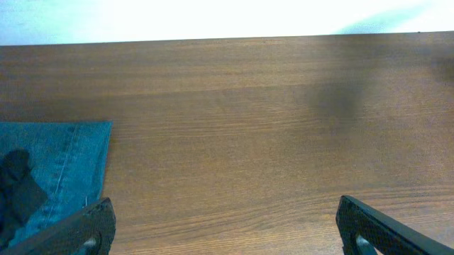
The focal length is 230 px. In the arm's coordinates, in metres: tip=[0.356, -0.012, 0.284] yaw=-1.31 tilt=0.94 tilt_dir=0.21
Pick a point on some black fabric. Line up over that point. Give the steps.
Black fabric: pixel (23, 195)
Going straight down, the gripper lands at: (214, 237)
Error right in the image ~ -0.264 m
Error up in the image ~ 0.047 m
Image right, in the arm's axes = (cos(yaw), sin(yaw)) = (cos(-1.31), sin(-1.31)) = (0.258, -0.966)
Image up, in the arm's axes = (-sin(yaw), cos(yaw)) = (0.966, 0.258)
Move = error right * image right + error up * image up = -0.264 * (0.258, -0.966) + 0.047 * (0.966, 0.258) = (-0.023, 0.267) m
Target = tip + move = (0.356, -0.012) + (-0.023, 0.267) = (0.333, 0.255) m
Length of the move = sqrt((-0.023)**2 + 0.267**2) = 0.268 m
Lined up already (within 0.02 m)? 0.268 >= 0.02, so no
